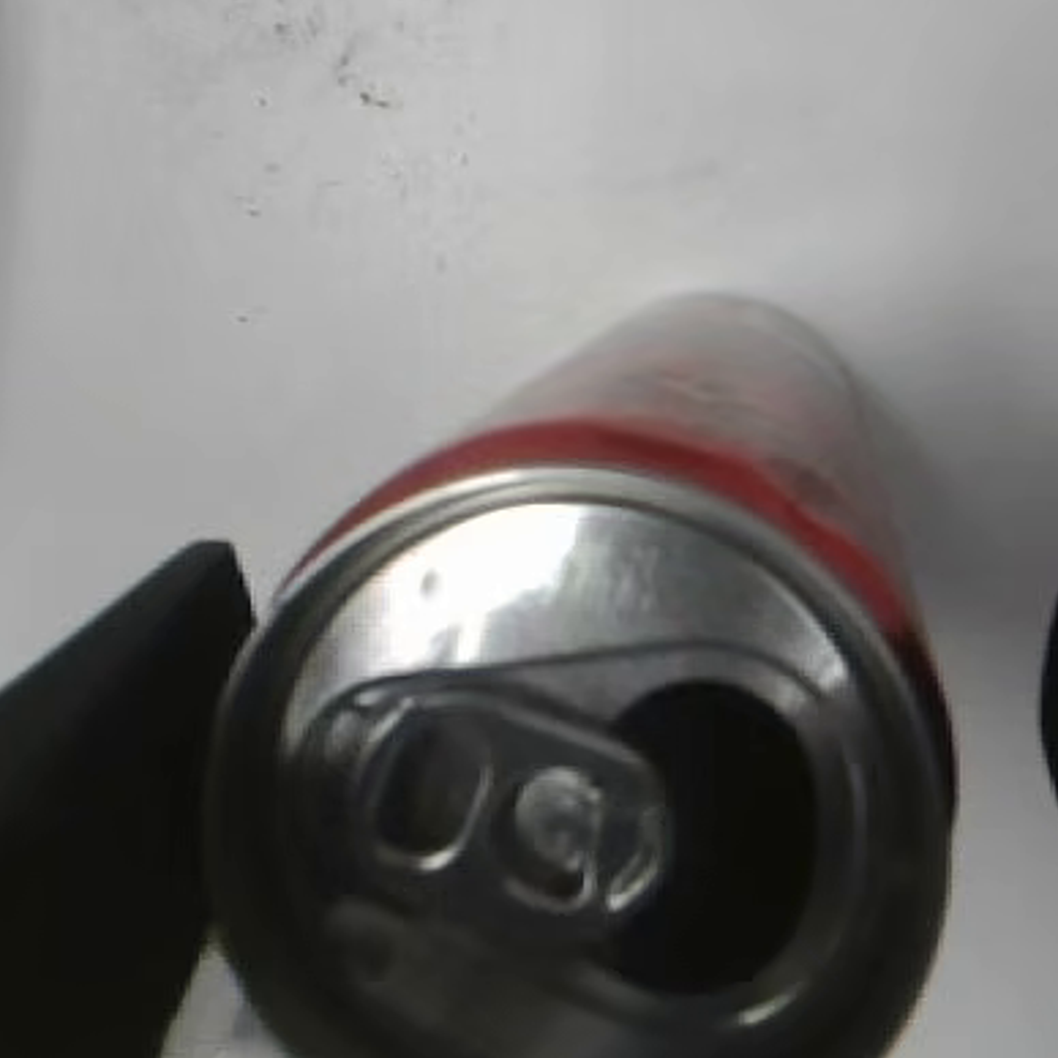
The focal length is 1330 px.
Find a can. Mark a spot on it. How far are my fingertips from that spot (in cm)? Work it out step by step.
Where the fingertips would meet: at (658, 645), depth: about 12.1 cm
Can: at (584, 762), depth: about 9.4 cm
Forward = object depth - fingertip depth = 9.4 - 12.1 = -2.7 cm
Right of the fingertips: about -0.5 cm
Down from the fingertips: about 0.3 cm
Straight-line distance = sqrt(forward^2 + right^2 + down^2) = sqrt((-2.7)^2 + (-0.5)^2 + 0.3^2) = 2.8 cm
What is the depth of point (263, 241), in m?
0.237
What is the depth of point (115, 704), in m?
0.091
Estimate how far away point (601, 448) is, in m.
0.095
